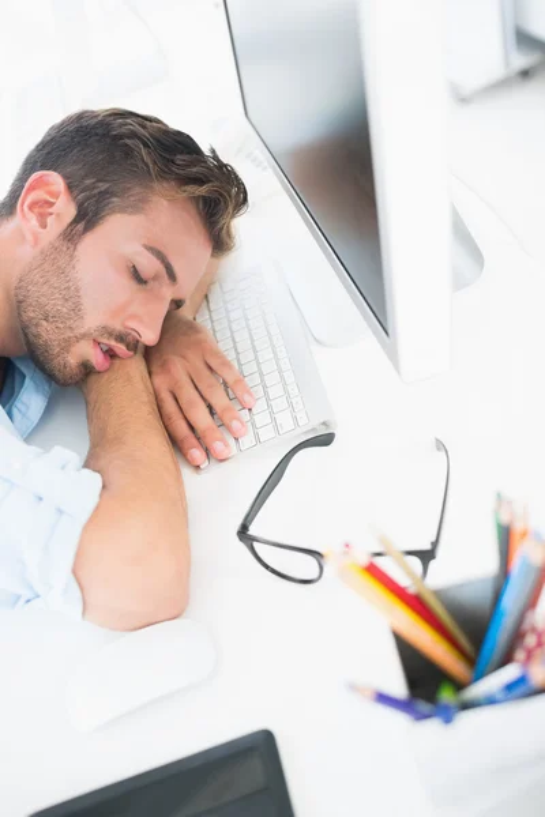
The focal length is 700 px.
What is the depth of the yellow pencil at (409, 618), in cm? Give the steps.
Opposite edges: (345, 559), (467, 683)
Physical span parallel to the image plane ≈ 9.0 cm
Span in pixels = √((467 − 345)² + (683 − 559)²) = 174 px
Depth = focal length × physical span ÷ span in pixels = 700 × 9.0 ÷ 174 = 36.2 cm
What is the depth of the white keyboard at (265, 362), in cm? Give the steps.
Opposite edges: (234, 258), (281, 439)
Physical span parallel to the image plane ≈ 20.2 cm
Span in pixels = √((281 − 234)² + (439 − 258)²) = 187 px
Depth = focal length × physical span ÷ span in pixels = 700 × 20.2 ÷ 187 = 75.6 cm
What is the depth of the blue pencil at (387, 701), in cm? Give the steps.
Opposite edges: (350, 686), (431, 714)
Physical span parallel to the image plane ≈ 3.9 cm
Span in pixels = √((431 − 350)² + (714 − 686)²) = 86 px
Depth = focal length × physical span ÷ span in pixels = 700 × 3.9 ÷ 86 = 31.7 cm
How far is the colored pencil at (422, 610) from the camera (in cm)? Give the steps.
Opposite edges: (363, 567), (463, 649)
Physical span parallel to the image plane ≈ 6.9 cm
Span in pixels = √((463 − 363)² + (649 − 567)²) = 129 px
Depth = focal length × physical span ÷ span in pixels = 700 × 6.9 ÷ 129 = 37.4 cm
